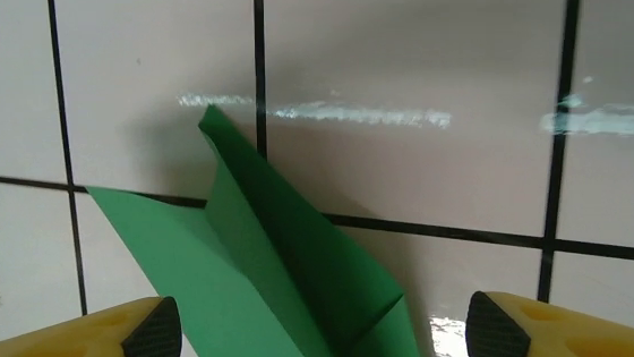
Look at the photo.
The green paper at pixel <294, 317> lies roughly 79 mm from the fingertips.
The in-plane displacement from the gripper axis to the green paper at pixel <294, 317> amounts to 9 mm to the left and 57 mm down.
